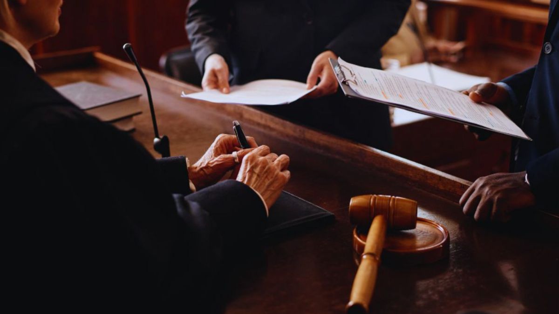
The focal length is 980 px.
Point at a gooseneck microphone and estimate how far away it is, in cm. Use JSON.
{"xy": [158, 139], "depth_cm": 218.7}
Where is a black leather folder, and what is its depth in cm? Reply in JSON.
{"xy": [294, 215], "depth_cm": 183.7}
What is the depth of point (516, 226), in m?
1.79
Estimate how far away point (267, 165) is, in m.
1.79
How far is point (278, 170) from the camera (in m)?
1.80
